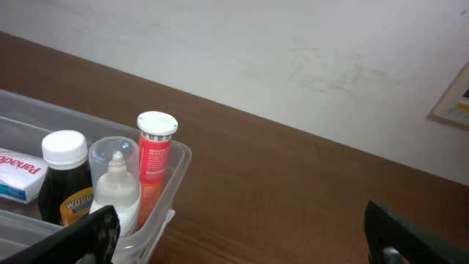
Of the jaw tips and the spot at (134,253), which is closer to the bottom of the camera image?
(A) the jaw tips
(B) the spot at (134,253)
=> (B) the spot at (134,253)
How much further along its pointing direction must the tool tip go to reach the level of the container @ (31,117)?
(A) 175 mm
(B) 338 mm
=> (A) 175 mm
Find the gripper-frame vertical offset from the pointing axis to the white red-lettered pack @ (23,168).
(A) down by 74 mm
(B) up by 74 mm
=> (A) down by 74 mm
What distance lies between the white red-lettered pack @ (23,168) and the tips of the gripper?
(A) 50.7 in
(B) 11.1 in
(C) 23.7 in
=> (B) 11.1 in
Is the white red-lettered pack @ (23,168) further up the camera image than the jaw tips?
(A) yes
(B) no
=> (A) yes
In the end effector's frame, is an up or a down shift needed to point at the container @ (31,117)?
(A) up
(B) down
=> (B) down
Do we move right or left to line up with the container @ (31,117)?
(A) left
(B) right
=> (A) left
